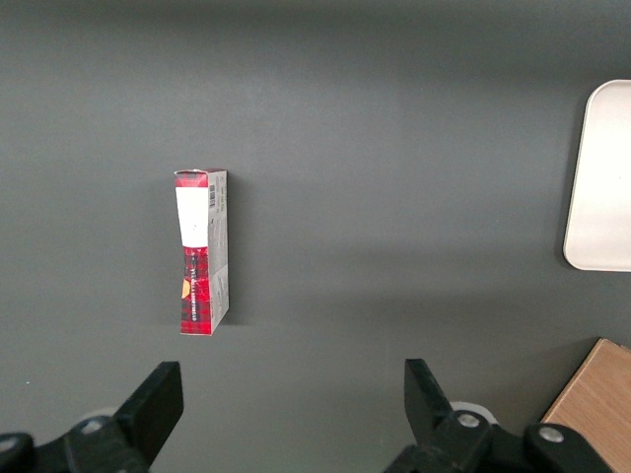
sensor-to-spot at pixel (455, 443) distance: 0.088 m
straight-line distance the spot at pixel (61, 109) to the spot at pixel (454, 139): 0.535 m
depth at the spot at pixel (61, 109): 0.514 m
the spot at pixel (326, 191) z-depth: 0.540 m
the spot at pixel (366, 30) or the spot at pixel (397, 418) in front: the spot at pixel (366, 30)
